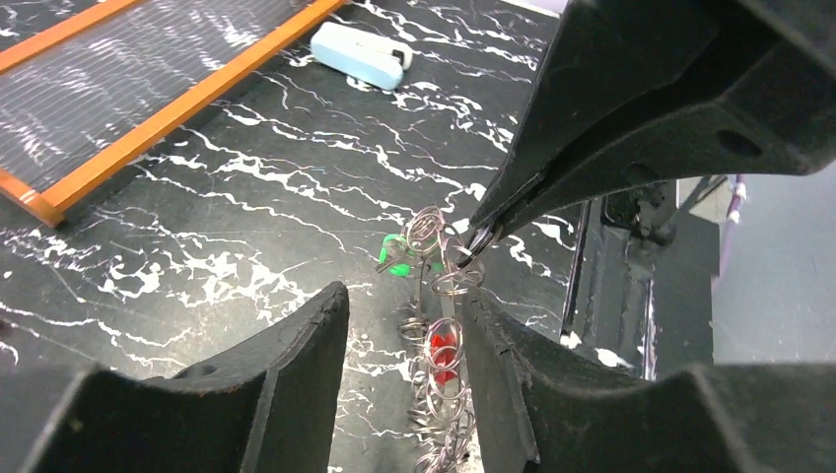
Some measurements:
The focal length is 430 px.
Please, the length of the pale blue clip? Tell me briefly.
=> 105 millimetres.
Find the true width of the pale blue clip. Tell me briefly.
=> Close to 49 millimetres.
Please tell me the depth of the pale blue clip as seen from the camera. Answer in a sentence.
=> The depth is 451 millimetres.
